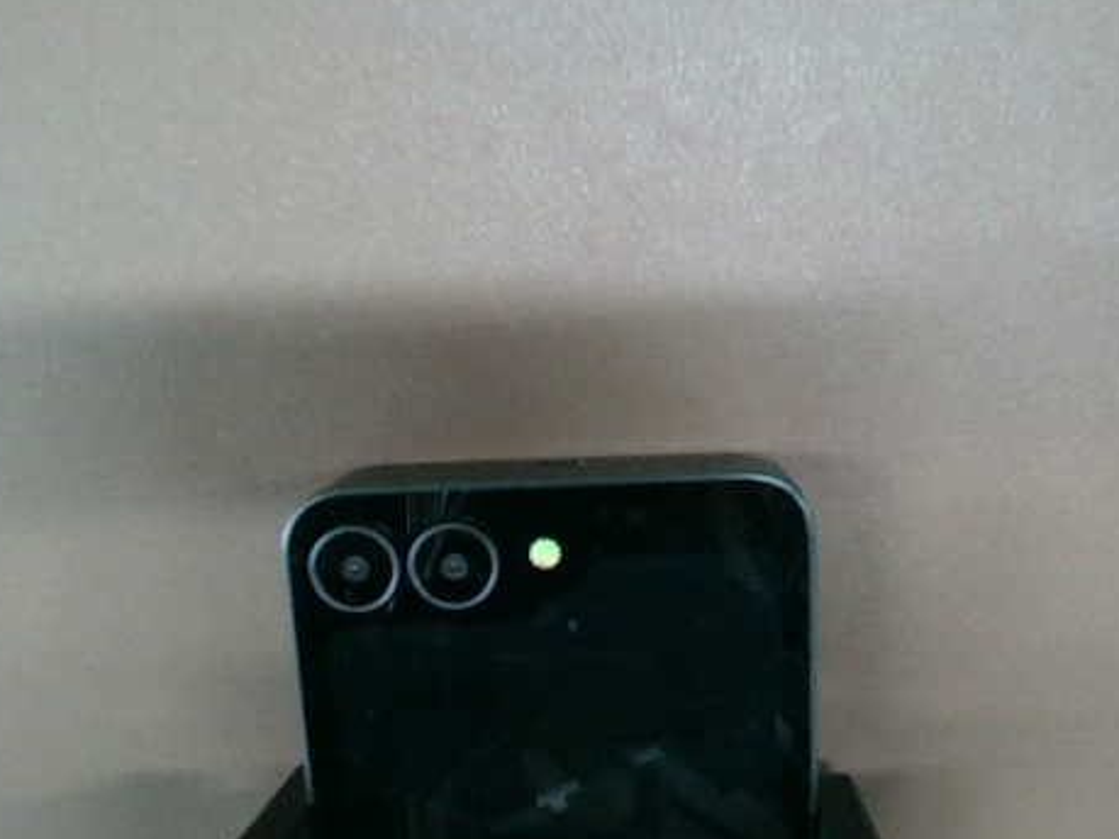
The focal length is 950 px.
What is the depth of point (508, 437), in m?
0.135
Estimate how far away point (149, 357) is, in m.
0.130
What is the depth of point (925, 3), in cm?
12.6
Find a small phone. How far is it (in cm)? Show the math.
Pixel: (554, 654)
Edge pixels: (307, 745), (811, 729)
Span in the image = sqrt((811 - 307)^2 + (745 - 729)^2) = 504 px
Real span ≈ 6.9 cm
Distance = focal length * real span / span in the image = 950 * 6.9 / 504 = 13.0 cm
